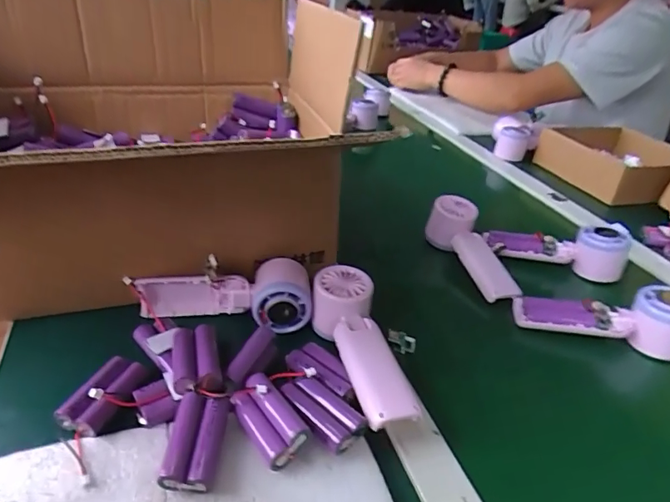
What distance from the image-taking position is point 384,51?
168.5cm

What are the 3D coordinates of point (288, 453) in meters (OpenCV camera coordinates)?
(-0.032, 0.138, 0.319)

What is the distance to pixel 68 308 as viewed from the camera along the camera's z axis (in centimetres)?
43.7

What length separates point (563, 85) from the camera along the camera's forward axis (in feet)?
3.811

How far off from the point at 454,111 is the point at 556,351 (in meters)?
0.798

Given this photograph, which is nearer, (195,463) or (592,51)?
(195,463)

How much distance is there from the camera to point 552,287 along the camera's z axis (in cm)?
61.8

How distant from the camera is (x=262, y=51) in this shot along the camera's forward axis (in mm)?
663

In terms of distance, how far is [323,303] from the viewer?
43.1 centimetres

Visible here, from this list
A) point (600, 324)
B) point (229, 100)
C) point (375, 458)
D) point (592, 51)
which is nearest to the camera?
point (375, 458)

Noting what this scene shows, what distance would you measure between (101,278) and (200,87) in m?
0.282

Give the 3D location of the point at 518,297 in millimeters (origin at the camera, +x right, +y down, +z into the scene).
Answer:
(203, 52, 533)

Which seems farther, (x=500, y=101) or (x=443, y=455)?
(x=500, y=101)

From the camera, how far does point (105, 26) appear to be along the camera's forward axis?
0.518 m

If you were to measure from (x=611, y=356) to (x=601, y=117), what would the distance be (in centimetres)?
87.5

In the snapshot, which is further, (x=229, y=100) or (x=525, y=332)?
(x=229, y=100)

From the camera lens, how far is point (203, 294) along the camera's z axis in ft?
1.480

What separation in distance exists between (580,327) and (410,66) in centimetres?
105.3

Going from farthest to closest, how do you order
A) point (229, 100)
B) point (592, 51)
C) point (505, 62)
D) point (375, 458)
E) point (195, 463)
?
point (505, 62), point (592, 51), point (229, 100), point (375, 458), point (195, 463)

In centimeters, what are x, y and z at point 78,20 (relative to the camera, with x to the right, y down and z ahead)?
(-28.4, -25.5, 50.7)

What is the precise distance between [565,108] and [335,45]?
0.678 metres

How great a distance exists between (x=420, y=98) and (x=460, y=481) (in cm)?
105.5

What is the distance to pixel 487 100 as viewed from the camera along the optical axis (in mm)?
1232
